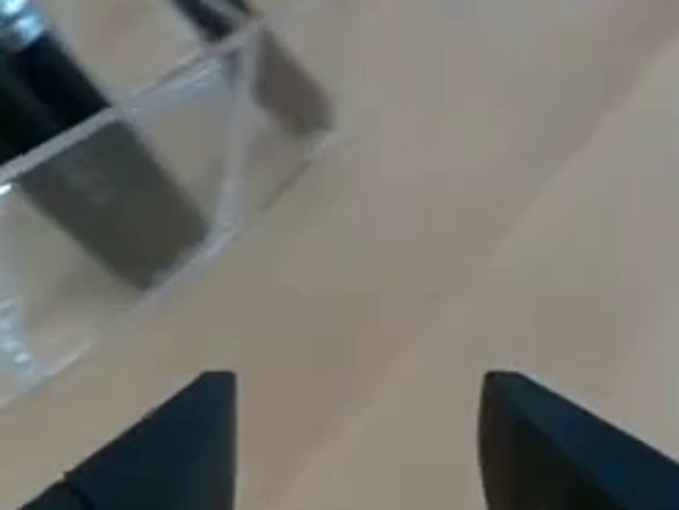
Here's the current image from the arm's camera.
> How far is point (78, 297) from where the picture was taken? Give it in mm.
about 234 mm
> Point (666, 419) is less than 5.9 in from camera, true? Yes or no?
no
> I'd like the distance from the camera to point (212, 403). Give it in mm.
about 94 mm
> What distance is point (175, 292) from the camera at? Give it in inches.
about 9.5 in
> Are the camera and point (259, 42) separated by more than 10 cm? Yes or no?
yes
